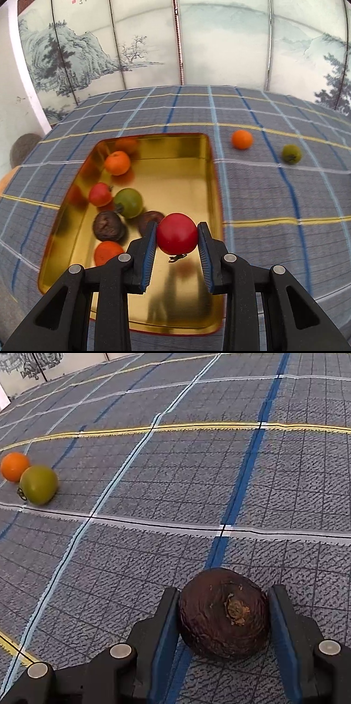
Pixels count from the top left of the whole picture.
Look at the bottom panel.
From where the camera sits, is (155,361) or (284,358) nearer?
(284,358)

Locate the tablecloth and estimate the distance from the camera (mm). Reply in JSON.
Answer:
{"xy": [321, 495], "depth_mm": 151}

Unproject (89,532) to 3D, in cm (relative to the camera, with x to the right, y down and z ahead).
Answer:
(-6.1, 0.3, 19.7)

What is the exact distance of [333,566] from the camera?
121mm

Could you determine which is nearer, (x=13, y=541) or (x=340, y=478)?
(x=340, y=478)

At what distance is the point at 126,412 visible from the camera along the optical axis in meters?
0.315

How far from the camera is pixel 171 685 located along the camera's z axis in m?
0.114

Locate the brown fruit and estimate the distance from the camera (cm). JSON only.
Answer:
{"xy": [224, 619], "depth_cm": 9.8}

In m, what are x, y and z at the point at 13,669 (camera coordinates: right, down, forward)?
(-0.107, 0.088, 0.145)

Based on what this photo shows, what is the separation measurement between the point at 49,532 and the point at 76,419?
0.216 metres

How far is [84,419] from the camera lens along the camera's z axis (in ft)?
1.152

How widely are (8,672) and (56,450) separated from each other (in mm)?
249

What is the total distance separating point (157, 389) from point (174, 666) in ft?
1.063

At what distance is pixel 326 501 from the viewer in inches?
5.77

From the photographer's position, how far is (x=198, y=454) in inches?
8.41

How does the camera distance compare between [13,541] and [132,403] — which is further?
[132,403]

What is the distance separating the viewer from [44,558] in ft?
0.651

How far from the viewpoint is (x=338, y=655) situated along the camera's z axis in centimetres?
6.3

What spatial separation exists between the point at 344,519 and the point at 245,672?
0.094 metres
